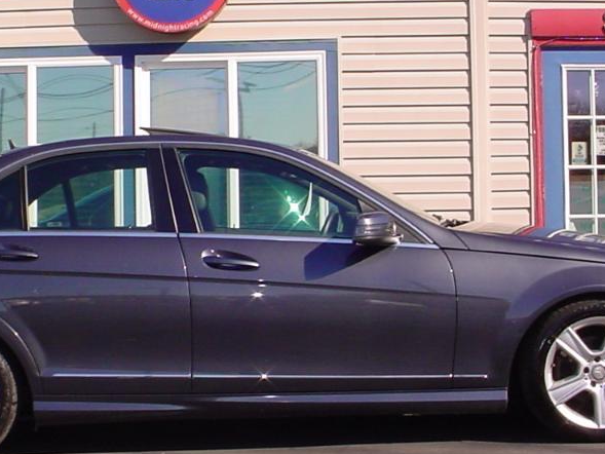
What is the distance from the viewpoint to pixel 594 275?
6029mm

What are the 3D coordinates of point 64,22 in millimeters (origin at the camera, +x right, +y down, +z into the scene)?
(-1922, -1655, 9516)

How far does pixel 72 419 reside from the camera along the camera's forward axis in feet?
19.2

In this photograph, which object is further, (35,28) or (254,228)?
(35,28)

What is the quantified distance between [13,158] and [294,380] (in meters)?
1.84

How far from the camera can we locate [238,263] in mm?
5861

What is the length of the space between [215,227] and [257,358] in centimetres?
69

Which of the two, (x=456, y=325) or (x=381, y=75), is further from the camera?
(x=381, y=75)

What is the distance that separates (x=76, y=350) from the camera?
583cm

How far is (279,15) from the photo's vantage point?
31.4 ft

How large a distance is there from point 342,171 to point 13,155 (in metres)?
1.71

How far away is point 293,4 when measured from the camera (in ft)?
31.4

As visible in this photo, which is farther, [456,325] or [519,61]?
[519,61]

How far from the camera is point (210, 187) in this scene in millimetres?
6127

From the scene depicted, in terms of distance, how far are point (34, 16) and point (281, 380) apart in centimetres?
485

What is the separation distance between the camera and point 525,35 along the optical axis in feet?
31.6

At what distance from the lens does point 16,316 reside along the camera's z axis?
19.0 ft

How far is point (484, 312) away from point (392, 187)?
3.75 meters

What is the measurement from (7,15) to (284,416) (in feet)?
16.5

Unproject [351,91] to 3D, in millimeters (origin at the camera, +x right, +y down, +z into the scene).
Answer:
(394, -1081, 9586)

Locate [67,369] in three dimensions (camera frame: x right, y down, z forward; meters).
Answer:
(-1.15, 0.70, 5.83)
